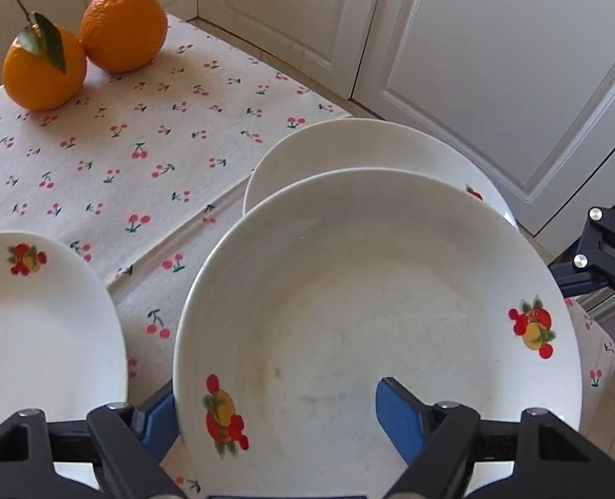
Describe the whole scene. A black gripper with blue pads is at a white plate decorated with painted fruit, above a table covered in a cherry-print cloth. Other pale dishes and some fruit are also on the table. White panelled cabinet doors stand in the background.
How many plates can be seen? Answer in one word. Three
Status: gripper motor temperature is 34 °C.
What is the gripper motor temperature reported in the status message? The gripper motor temperature is 34 °C.
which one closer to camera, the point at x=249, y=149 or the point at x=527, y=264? The point at x=527, y=264.
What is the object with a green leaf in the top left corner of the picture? It is an orange fruit with its stem and leaf still attached.
